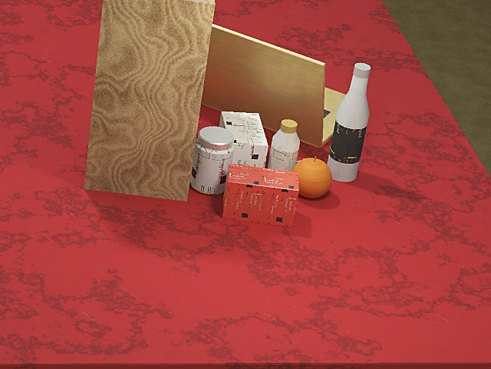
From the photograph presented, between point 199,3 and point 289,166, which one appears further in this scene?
point 289,166

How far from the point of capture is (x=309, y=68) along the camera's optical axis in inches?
111.06

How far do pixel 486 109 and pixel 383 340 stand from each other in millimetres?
2637

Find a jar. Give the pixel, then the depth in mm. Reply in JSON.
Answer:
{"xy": [212, 160], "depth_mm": 2704}

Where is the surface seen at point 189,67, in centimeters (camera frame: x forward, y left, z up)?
(258.1, 9.6, 20.1)

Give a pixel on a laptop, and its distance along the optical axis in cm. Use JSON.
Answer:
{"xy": [269, 85], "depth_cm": 290.8}

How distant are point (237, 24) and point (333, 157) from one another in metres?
0.67

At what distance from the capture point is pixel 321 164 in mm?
2766

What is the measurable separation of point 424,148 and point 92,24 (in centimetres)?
80.3

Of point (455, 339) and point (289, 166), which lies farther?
point (289, 166)

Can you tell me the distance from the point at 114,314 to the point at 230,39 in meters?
0.71

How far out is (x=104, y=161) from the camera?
8.779 feet

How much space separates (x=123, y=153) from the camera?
2.67 metres

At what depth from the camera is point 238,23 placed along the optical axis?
11.203ft

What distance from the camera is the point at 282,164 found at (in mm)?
2799

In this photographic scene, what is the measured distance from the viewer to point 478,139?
4.77 metres

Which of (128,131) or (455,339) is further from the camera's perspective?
(128,131)

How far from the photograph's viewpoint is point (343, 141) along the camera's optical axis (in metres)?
2.82

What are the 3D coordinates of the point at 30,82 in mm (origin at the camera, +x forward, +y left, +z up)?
(3026, 434, 205)
